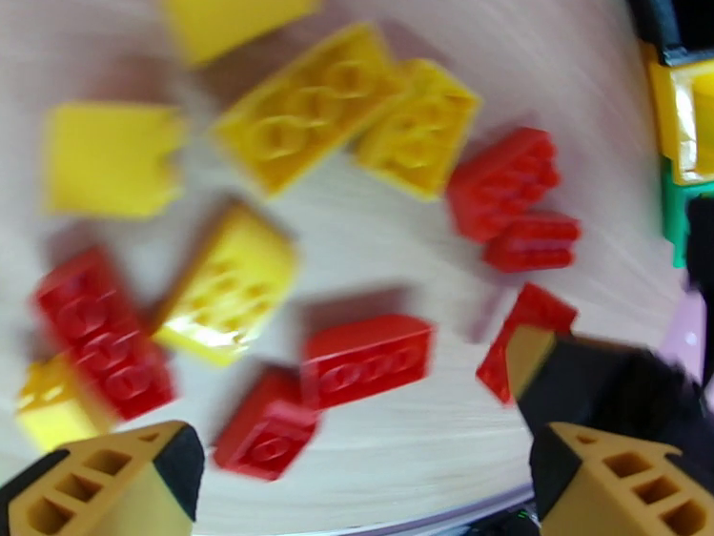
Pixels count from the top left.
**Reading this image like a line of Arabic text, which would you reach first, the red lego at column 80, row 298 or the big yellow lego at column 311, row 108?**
the big yellow lego

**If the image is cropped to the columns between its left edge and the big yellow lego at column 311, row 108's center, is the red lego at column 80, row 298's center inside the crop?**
yes

